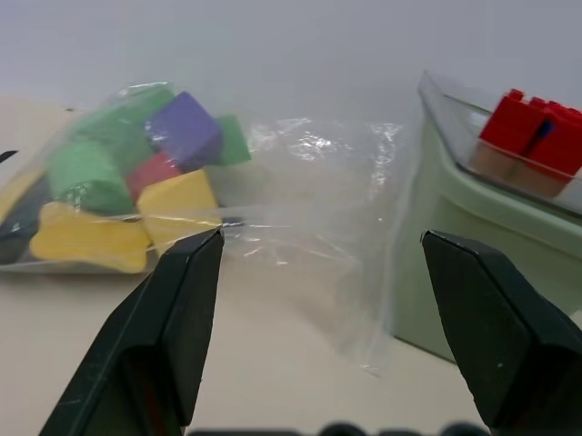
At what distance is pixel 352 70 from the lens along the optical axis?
0.43 m

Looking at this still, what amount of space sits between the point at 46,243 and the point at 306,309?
7.25 inches

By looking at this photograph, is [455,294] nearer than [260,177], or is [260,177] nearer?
[455,294]

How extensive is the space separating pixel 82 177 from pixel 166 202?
0.06m

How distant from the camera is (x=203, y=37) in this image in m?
0.40

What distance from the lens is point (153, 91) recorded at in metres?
0.30

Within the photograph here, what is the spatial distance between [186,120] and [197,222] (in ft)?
0.29

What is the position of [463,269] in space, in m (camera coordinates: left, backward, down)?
(-0.039, -0.081, 0.011)

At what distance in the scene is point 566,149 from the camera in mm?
249

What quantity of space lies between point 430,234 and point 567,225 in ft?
0.50

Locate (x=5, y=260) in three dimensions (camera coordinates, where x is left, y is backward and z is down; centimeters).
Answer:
(17.2, -21.3, 2.5)

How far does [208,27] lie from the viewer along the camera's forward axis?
0.39m

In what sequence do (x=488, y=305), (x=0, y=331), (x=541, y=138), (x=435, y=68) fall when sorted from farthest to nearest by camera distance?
(x=435, y=68) > (x=541, y=138) > (x=0, y=331) > (x=488, y=305)

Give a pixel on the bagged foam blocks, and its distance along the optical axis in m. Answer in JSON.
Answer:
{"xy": [128, 173], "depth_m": 0.249}

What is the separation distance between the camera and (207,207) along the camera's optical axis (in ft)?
0.90

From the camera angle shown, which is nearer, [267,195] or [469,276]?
[469,276]

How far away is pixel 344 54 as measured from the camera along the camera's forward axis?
41.9cm

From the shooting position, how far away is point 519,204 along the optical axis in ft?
0.67
